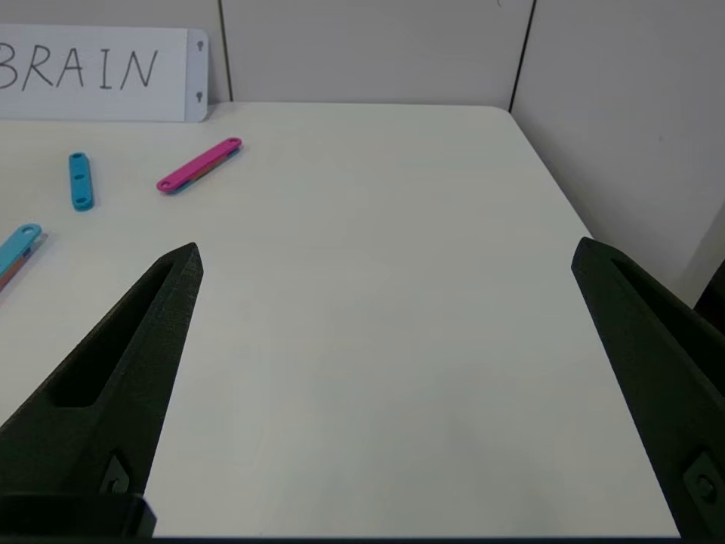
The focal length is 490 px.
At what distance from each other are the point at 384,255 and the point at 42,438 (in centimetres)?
36.9

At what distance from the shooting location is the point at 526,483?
273 mm

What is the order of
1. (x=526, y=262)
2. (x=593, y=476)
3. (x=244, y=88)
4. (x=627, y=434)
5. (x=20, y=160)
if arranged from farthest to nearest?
(x=244, y=88) → (x=20, y=160) → (x=526, y=262) → (x=627, y=434) → (x=593, y=476)

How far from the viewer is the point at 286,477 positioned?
0.27m

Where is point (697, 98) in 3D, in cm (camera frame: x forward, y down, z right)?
(38.4, -13.4, 25.8)

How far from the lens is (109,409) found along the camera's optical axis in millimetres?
79

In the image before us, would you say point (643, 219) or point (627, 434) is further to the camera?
point (643, 219)

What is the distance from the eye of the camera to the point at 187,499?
25.7 cm

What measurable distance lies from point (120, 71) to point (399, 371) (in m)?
0.56

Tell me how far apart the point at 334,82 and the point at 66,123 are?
357 millimetres

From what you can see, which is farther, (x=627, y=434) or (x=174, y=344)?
(x=627, y=434)

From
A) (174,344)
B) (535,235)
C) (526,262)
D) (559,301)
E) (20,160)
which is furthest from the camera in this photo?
(20,160)

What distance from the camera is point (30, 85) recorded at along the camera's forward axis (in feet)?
2.06

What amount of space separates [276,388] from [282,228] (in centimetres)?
18.4

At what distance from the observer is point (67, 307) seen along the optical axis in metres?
0.36

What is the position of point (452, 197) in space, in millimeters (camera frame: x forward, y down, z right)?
(516, -77, 94)

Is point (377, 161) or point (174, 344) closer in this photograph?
point (174, 344)

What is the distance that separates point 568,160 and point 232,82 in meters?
0.46

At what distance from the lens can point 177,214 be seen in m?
0.47

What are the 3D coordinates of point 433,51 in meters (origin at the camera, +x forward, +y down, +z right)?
(0.667, -0.296, 0.096)

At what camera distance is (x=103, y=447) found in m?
0.08

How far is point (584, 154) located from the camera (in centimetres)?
53.9

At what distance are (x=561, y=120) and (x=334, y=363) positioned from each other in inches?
17.02
